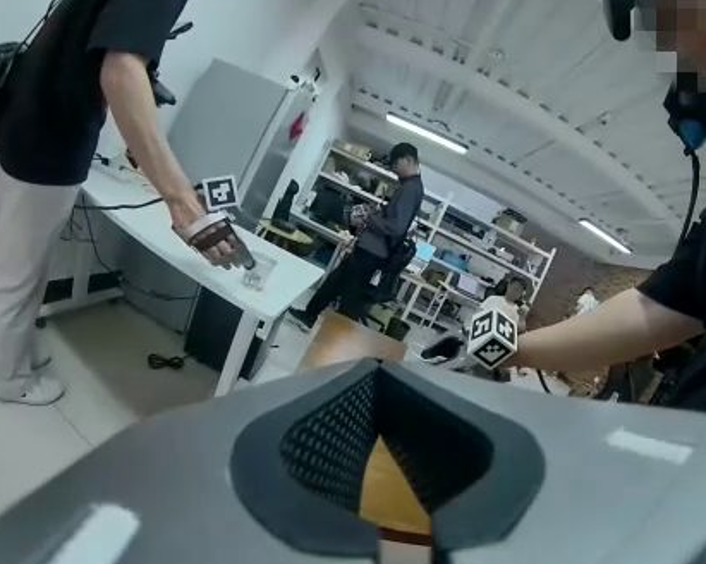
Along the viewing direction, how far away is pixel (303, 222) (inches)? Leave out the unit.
133.1
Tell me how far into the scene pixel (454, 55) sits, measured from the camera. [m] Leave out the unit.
1.793
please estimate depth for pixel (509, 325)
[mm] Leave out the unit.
436
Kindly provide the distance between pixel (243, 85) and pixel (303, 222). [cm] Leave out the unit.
234.2
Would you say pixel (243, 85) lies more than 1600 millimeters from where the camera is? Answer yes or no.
No
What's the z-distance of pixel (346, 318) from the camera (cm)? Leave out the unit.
82.1
